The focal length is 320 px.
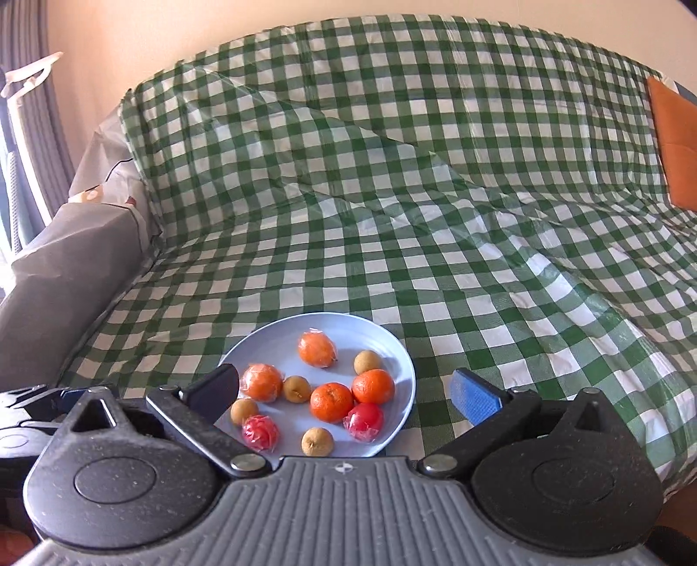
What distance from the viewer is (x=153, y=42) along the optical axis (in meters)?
0.592

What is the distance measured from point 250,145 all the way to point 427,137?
36.9cm

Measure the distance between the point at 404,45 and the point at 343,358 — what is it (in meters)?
0.641

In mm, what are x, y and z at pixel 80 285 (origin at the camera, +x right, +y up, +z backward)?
(-419, 10, -393)

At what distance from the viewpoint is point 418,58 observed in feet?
1.811

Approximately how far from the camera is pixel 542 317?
13.85 inches

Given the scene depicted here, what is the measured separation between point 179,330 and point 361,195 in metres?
0.407

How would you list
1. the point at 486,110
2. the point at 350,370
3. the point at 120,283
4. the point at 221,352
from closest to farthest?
1. the point at 350,370
2. the point at 221,352
3. the point at 120,283
4. the point at 486,110

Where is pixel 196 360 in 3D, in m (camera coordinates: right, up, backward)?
(-0.183, -0.085, -0.370)

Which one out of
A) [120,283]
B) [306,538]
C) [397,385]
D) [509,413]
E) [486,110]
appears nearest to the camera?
[306,538]

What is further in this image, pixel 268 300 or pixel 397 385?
pixel 268 300

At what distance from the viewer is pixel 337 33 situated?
0.536 m

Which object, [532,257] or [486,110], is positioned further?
[486,110]

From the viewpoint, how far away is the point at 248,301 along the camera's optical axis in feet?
1.489

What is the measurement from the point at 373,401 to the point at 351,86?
23.78 inches

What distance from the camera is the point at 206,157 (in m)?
0.619

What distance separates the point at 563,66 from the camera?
1.694ft

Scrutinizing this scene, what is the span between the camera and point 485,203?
54.7cm

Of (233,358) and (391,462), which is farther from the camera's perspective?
(233,358)

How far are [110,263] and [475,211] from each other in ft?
2.132

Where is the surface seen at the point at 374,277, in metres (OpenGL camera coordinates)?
(0.044, 0.021, -0.465)

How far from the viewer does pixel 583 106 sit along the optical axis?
0.539m

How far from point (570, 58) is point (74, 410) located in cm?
100.3
